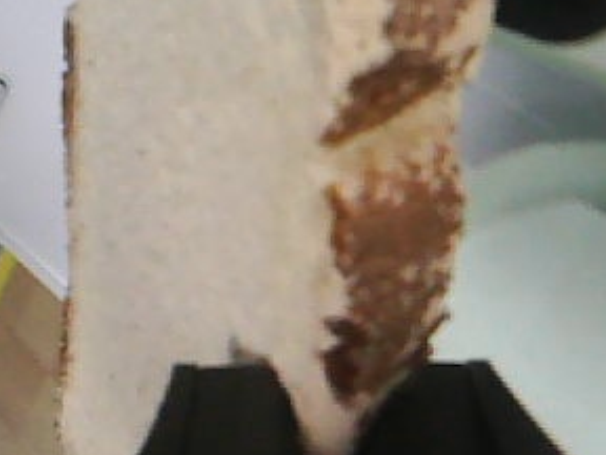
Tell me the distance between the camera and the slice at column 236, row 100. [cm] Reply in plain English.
From the viewpoint of this photo, the slice at column 236, row 100 is 11.0 cm away.
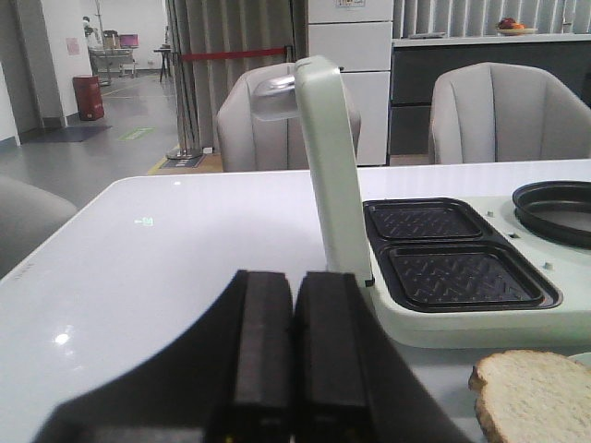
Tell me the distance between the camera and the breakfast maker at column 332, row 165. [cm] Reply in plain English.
From the viewpoint of this photo, the breakfast maker at column 332, row 165 is 31.3 cm away.
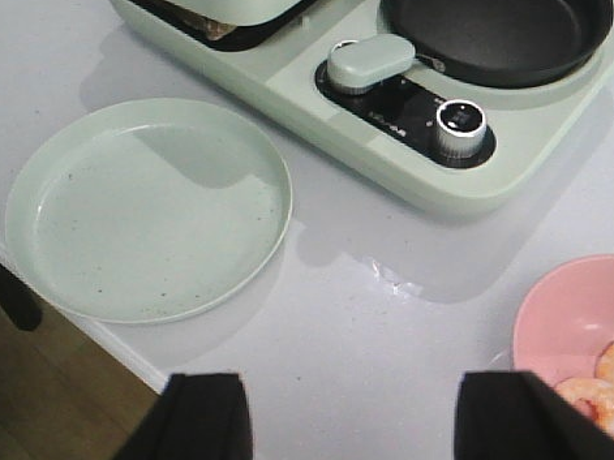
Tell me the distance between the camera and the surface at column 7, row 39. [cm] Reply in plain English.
From the viewpoint of this photo, the surface at column 7, row 39 is 55.7 cm away.
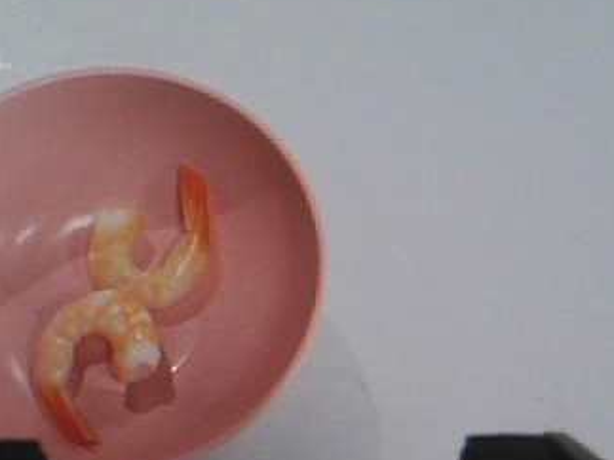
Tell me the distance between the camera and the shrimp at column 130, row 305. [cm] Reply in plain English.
From the viewpoint of this photo, the shrimp at column 130, row 305 is 31.7 cm away.
